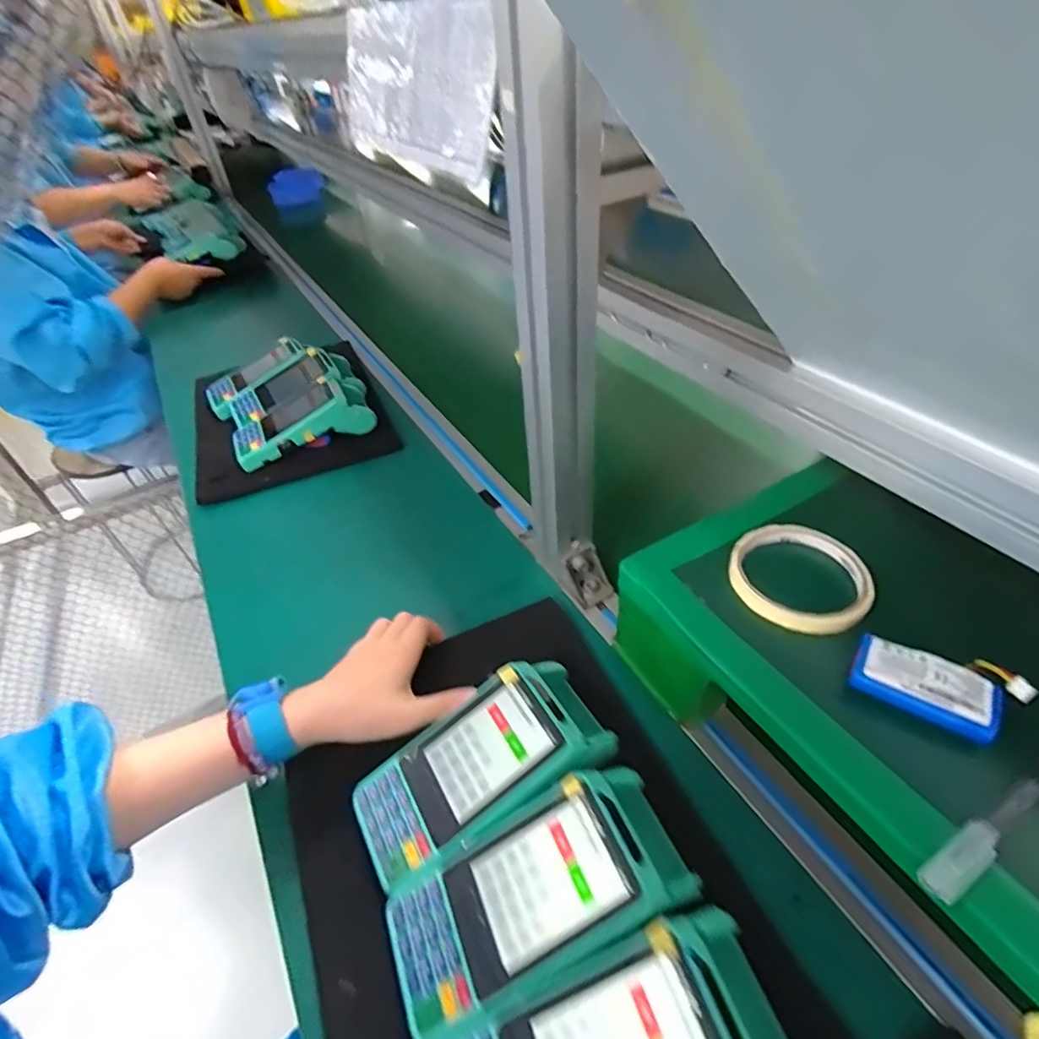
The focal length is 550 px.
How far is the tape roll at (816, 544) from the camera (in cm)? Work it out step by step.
Endpoints: (728, 581), (874, 582)
Real size: about 10.2 cm
Size in pixels = sqrt((874 - 728)^2 + (582 - 581)^2) = 146 px
Depth = focal length * real size / size in pixels = 550 * 10.2 / 146 = 38.4 cm
